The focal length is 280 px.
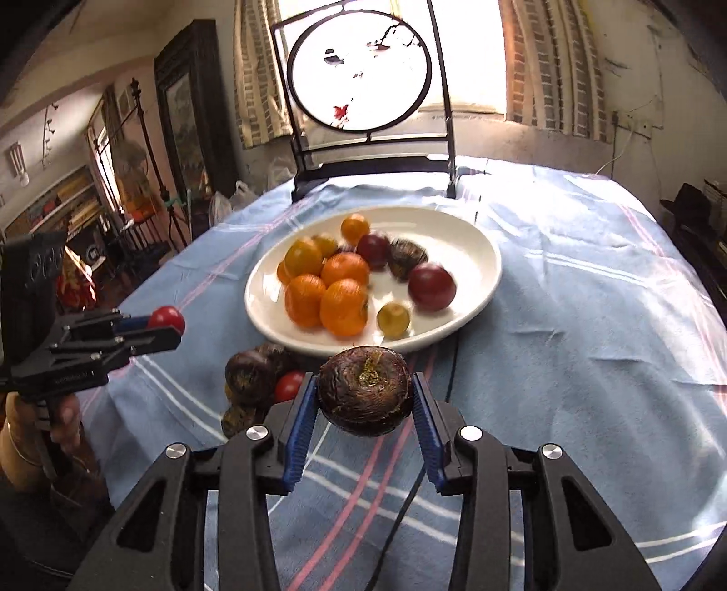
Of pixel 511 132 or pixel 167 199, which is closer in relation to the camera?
pixel 511 132

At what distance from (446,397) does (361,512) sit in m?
0.095

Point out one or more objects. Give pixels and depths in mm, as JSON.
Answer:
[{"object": "dark wrinkled fruit", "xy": [366, 391], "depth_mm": 111}]

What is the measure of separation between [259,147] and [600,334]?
5.635ft

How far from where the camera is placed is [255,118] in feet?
3.380

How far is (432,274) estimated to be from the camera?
8.66 inches

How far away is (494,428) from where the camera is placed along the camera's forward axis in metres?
0.151

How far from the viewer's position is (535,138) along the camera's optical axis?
0.833 m

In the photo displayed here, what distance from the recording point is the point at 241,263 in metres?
0.388

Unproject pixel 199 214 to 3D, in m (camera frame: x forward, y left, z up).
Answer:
(1.615, 1.149, 0.661)

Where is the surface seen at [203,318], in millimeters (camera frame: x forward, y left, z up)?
(300, 196, -11)

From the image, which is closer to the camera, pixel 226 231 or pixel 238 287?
pixel 238 287

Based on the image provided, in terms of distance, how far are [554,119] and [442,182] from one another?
64.1 cm

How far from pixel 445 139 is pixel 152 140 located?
2.196 m

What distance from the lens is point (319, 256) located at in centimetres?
25.3

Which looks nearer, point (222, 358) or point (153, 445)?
point (153, 445)

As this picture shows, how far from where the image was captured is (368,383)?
0.114 m

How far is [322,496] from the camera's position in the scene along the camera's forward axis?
13.8cm
